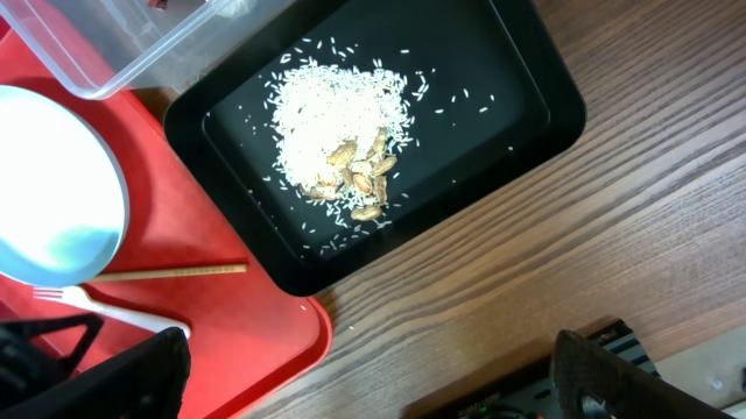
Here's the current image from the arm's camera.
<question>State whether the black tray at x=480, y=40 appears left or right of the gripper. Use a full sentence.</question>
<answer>To line up with the black tray at x=480, y=40, the gripper must shift right.</answer>
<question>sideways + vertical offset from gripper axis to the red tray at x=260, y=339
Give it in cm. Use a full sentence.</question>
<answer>Aligning the claw with the red tray at x=260, y=339 in the tool frame takes 11.1cm left and 20.6cm down.</answer>
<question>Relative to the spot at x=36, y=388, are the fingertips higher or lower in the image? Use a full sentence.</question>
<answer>The fingertips are higher in the image.</answer>
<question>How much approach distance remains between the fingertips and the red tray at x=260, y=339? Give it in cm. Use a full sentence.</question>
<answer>Measured along the approach axis, the fingertips are short of the red tray at x=260, y=339 by 21.8cm.</answer>
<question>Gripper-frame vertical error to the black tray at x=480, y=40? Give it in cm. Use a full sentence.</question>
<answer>The TCP, moving up or down in the gripper's frame to center on the black tray at x=480, y=40, needs to go 6.9cm up.</answer>
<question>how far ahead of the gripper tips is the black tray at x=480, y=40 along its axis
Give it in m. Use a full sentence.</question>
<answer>Depth-wise, along the approach, the black tray at x=480, y=40 lies in front of the fingers by 0.240m.</answer>
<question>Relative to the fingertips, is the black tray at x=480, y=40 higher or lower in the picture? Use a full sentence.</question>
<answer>The black tray at x=480, y=40 is higher in the picture.</answer>
